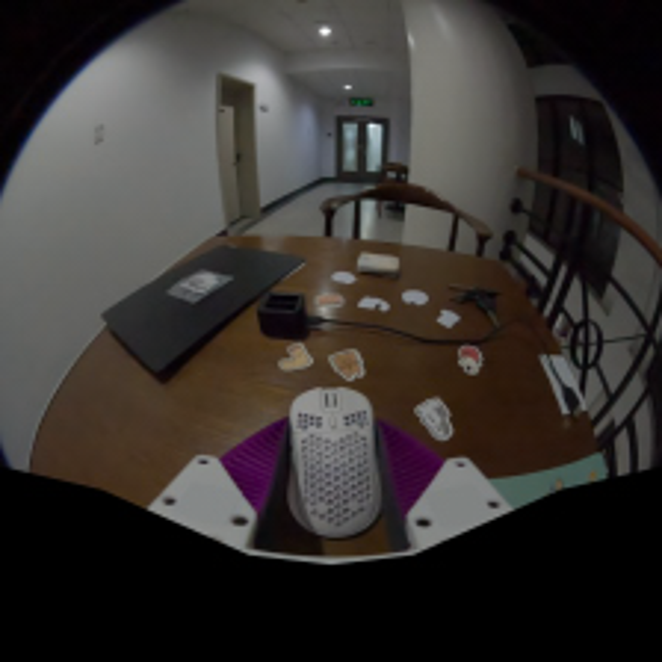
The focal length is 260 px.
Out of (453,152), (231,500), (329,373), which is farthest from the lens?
(453,152)

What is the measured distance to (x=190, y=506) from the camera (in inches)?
2.41

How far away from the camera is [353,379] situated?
0.197m

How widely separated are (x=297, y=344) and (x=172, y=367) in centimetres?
11.9

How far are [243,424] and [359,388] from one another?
3.47 inches

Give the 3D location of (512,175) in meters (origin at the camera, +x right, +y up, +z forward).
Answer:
(0.870, 0.740, 0.823)

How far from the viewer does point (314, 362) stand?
0.693ft

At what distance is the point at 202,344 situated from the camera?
225 millimetres

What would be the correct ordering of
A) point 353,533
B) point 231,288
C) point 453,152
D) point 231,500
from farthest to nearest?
1. point 453,152
2. point 231,288
3. point 353,533
4. point 231,500

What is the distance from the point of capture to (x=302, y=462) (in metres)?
0.123

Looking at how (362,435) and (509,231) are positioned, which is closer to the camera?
(362,435)

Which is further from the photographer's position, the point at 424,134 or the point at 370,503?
the point at 424,134

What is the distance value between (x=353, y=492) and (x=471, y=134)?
1.315 m

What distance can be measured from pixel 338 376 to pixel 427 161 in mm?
1252

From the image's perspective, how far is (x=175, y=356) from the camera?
206 mm

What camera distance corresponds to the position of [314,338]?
0.234 metres

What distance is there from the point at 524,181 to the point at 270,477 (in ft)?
4.869

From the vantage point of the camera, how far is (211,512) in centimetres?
6.1

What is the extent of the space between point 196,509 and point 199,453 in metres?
0.097

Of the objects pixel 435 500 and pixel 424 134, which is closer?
pixel 435 500

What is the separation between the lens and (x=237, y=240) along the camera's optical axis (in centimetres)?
43.7

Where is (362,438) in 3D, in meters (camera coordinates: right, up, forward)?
(0.016, -0.059, 0.131)

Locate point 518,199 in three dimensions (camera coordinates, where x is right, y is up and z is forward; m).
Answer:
(0.936, 0.653, 0.899)
